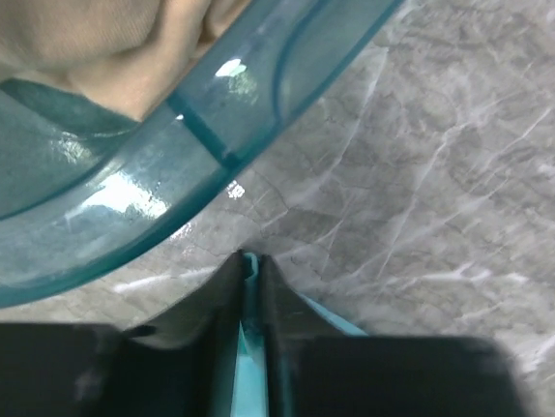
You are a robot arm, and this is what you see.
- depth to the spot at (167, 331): 74 mm
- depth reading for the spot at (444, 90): 138 mm
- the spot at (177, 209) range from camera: 62 mm
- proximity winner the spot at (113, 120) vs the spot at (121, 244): the spot at (121, 244)
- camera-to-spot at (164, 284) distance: 154 mm
